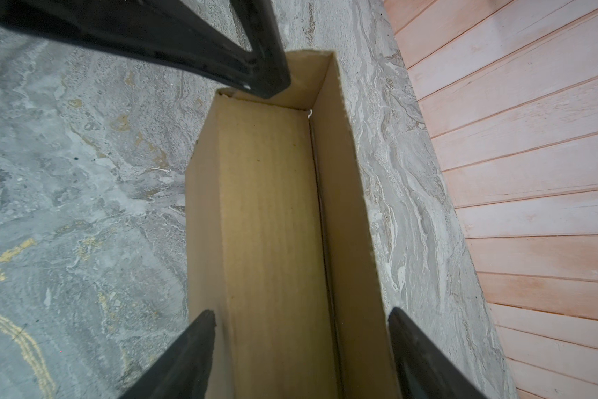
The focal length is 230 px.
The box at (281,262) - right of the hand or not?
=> no
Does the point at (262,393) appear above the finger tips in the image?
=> No.
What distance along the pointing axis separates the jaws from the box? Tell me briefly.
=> Still 2 centimeters.
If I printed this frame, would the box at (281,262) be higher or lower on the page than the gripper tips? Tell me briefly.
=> The box at (281,262) is higher in the frame.
